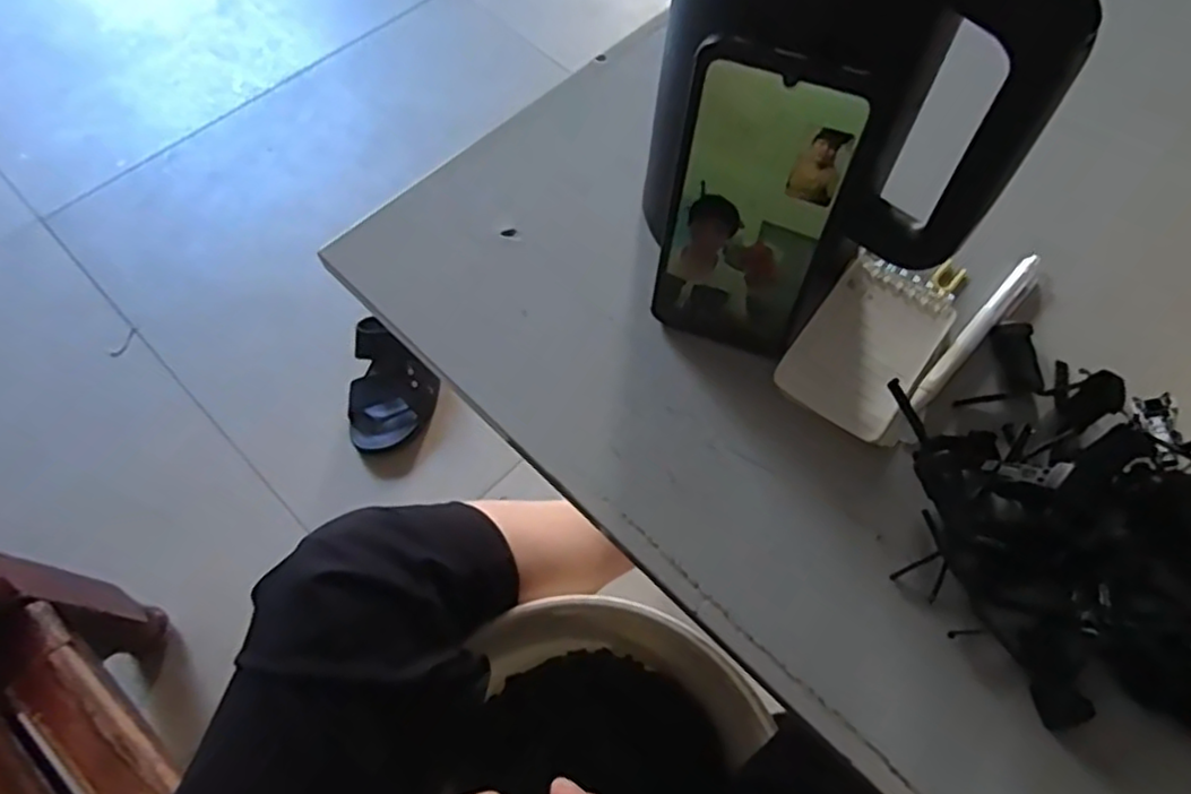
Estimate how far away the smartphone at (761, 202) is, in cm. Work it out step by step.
Edge pixels: (776, 62), (685, 331)
True span across the view: about 14.0 cm
Apparent span = sqrt((776 - 685)^2 + (331 - 62)^2) = 284 px
Focal length: about 740 px
Depth = focal length * true span / apparent span = 740 * 14.0 / 284 = 36.5 cm
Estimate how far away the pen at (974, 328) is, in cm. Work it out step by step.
Edge pixels: (1040, 260), (912, 406)
True span across the view: about 11.4 cm
Apparent span = sqrt((1040 - 912)^2 + (406 - 260)^2) = 194 px
Depth = focal length * true span / apparent span = 740 * 11.4 / 194 = 43.5 cm
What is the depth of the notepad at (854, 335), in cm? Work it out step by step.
Edge pixels: (912, 271), (820, 416)
True span across the view: about 9.9 cm
Apparent span = sqrt((912 - 820)^2 + (416 - 271)^2) = 172 px
Depth = focal length * true span / apparent span = 740 * 9.9 / 172 = 42.6 cm
